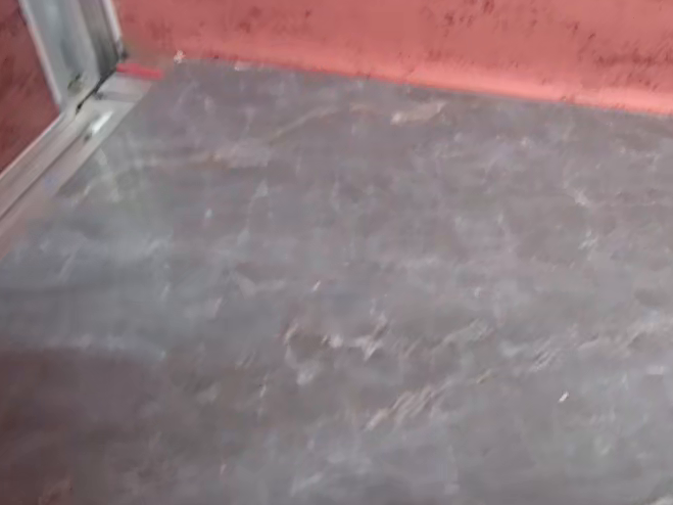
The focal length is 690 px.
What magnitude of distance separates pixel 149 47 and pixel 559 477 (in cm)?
39.0

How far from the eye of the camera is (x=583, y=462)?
8.68 inches

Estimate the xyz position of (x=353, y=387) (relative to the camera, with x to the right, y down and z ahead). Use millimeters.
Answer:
(8, 46, 256)

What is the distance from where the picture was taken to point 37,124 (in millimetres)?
488

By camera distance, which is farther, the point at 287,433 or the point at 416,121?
the point at 416,121

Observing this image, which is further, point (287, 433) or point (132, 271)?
point (132, 271)

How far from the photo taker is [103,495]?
0.774ft

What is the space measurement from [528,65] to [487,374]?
0.241m

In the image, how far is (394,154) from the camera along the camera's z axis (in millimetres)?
367

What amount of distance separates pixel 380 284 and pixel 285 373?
0.055 meters

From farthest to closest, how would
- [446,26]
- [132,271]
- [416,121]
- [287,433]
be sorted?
[446,26], [416,121], [132,271], [287,433]

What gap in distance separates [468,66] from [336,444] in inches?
10.91

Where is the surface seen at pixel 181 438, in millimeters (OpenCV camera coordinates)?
(-48, 58, 248)

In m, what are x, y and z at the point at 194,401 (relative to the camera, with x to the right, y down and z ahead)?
(-0.045, 0.049, 0.260)

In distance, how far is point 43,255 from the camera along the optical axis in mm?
325

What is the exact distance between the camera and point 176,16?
0.483m

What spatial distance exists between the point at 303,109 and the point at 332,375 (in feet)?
0.604

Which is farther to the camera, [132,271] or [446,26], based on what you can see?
[446,26]

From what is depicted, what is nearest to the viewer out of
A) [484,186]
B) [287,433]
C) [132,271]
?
[287,433]

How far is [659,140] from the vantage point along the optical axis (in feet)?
1.195

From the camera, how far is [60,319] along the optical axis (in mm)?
296

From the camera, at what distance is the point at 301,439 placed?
0.795 feet

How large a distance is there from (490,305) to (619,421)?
7.3cm
